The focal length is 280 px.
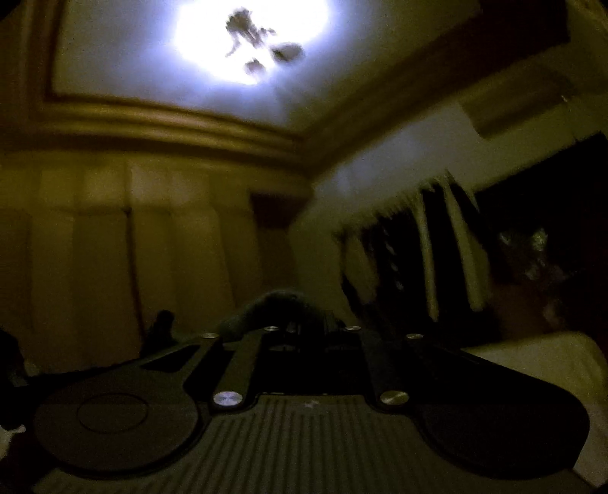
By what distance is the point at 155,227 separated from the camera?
1763mm

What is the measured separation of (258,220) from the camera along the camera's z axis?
2.746 m

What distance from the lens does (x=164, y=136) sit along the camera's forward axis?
6.150 feet

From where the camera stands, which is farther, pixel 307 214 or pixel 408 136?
pixel 307 214

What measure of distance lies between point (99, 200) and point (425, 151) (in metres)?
2.420

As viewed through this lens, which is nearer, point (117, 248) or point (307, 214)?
point (117, 248)

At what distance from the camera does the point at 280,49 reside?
146.7cm

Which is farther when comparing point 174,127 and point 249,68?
point 174,127

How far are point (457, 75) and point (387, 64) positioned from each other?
22.14 inches

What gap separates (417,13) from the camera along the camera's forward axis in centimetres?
134.4

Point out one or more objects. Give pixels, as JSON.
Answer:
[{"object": "white bed", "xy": [550, 360]}]

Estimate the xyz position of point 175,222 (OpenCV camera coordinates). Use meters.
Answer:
(-0.957, -0.157, 1.883)

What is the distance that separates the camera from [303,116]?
238.2cm

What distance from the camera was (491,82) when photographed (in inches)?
60.46

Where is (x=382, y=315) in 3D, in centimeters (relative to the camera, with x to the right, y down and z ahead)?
(53.2, 52.1, 197.7)

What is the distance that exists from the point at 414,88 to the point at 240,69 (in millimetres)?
1345

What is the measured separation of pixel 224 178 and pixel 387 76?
1621mm

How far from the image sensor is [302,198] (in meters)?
2.855
